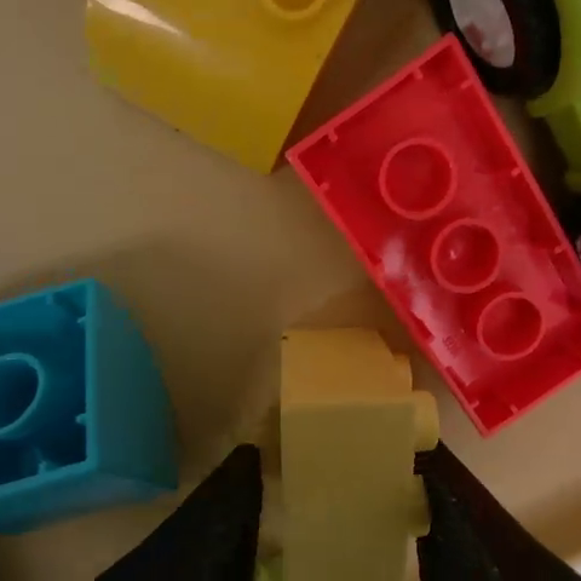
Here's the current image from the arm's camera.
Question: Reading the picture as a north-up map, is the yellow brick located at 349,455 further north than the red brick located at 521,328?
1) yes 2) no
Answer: 2

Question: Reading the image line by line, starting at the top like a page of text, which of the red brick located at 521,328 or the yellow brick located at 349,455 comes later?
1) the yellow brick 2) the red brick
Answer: 1

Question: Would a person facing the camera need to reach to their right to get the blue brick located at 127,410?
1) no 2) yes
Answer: 2

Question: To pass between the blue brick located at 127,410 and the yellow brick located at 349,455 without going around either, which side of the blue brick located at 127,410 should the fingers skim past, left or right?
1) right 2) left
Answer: 1

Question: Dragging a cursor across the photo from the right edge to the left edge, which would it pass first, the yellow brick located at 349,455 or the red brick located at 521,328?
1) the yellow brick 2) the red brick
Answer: 2

